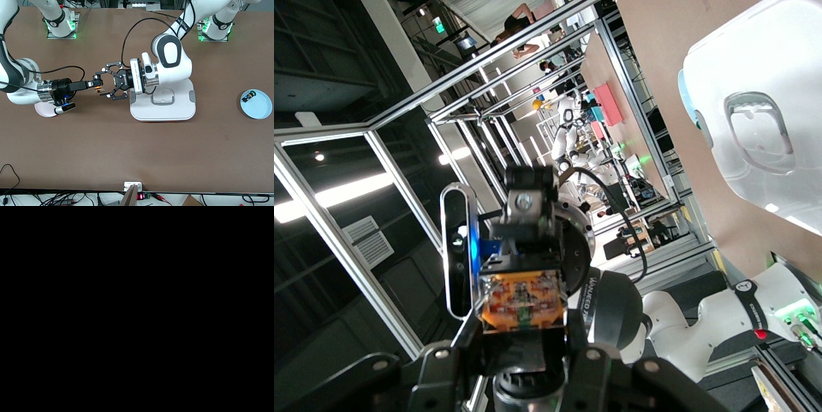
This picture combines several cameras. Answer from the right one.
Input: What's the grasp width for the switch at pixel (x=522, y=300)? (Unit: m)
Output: 0.02
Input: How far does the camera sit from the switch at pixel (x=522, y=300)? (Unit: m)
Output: 0.14
